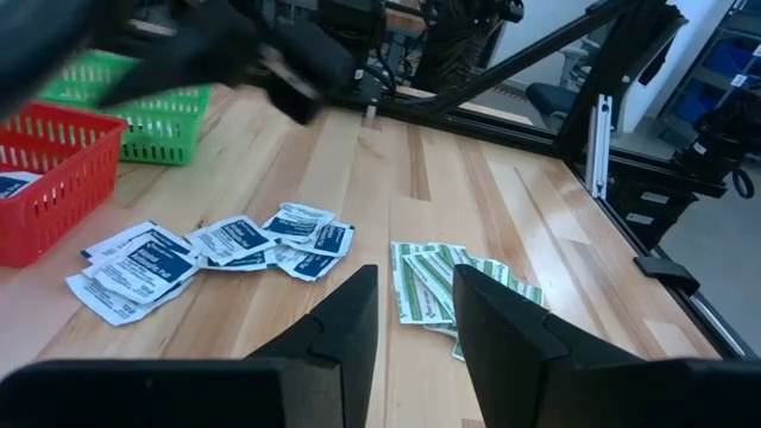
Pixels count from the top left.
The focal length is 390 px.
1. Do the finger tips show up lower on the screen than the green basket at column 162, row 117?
yes
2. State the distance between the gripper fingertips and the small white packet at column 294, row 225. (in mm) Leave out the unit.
215
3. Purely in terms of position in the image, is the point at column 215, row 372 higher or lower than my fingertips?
lower
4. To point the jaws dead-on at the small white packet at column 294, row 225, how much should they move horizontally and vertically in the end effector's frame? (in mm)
left 82 and down 55
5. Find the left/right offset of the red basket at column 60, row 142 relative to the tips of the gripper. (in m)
left 0.248
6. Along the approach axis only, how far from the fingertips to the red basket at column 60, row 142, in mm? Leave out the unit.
185
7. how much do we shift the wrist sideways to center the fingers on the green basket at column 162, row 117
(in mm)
left 190
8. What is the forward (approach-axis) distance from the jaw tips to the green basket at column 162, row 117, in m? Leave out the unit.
0.222
